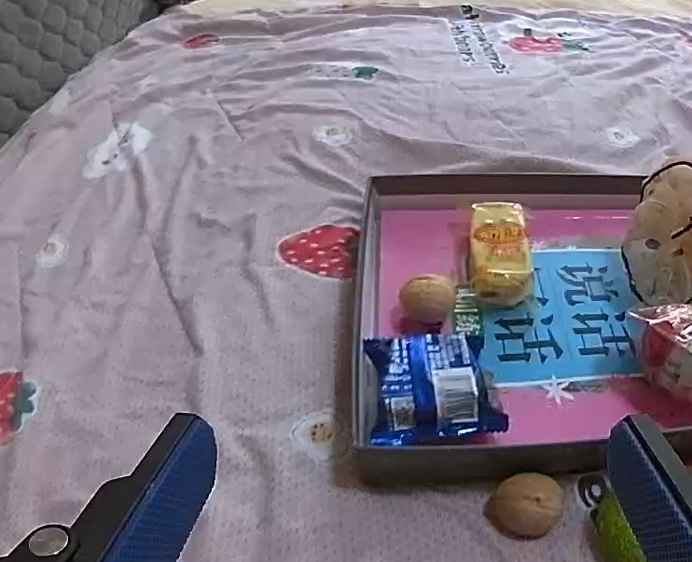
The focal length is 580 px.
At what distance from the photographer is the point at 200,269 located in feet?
1.330

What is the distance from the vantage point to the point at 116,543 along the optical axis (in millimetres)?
77

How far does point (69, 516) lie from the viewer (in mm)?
261

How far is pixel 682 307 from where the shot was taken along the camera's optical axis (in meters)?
0.281

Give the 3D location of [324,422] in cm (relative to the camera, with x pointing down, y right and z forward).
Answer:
(7.8, -1.3, 31.1)

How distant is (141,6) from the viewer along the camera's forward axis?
3.268 ft

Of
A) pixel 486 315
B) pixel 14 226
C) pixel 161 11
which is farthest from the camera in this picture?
pixel 161 11

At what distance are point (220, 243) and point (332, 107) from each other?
0.208 m

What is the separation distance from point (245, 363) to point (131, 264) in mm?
138

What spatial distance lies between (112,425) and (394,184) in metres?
0.262

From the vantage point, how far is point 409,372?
299 mm

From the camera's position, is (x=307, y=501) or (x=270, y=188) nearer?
(x=307, y=501)

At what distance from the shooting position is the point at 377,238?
1.369 feet

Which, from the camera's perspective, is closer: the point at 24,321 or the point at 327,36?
the point at 24,321

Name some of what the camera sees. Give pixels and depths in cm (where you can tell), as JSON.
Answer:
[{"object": "mesh pouch", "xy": [672, 231]}, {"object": "walnut", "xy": [428, 296], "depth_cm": 34.0}, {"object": "pink strawberry sheet", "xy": [201, 204], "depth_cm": 46.2}, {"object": "red-blue wrapped snack", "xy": [688, 349], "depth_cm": 26.3}, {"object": "green ring", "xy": [619, 545]}, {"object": "blue packet", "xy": [432, 388], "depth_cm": 29.0}]

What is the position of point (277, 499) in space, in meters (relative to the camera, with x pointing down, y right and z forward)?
(0.109, -0.036, 0.274)

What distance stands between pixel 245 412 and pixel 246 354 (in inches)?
1.70

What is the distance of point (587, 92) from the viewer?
55.2 centimetres
